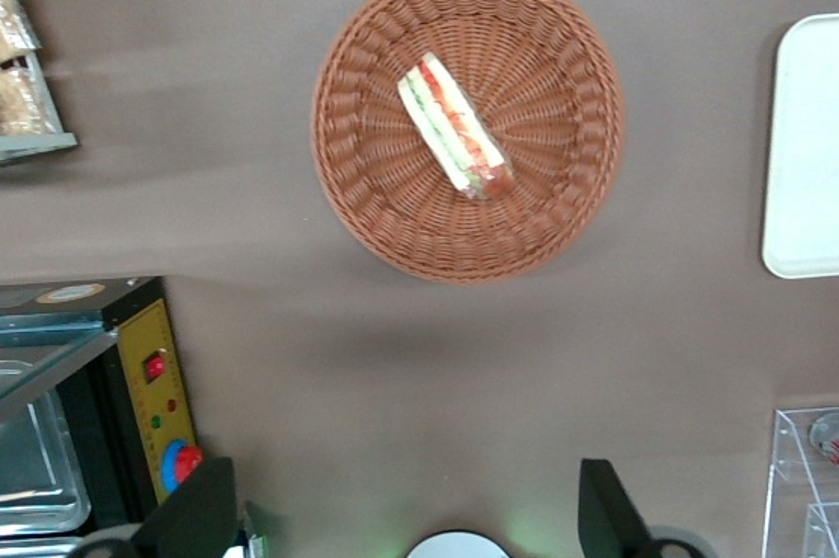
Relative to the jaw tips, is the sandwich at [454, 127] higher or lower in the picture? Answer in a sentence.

In the picture, the sandwich at [454, 127] appears higher than the jaw tips.

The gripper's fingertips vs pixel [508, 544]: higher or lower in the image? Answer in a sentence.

In the image, the gripper's fingertips appear higher than pixel [508, 544].

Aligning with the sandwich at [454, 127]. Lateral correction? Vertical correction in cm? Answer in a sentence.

You'd go 1.4 cm to the right and 12.7 cm up.

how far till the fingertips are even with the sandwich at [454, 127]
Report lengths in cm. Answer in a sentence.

The sandwich at [454, 127] is 38.4 cm ahead.

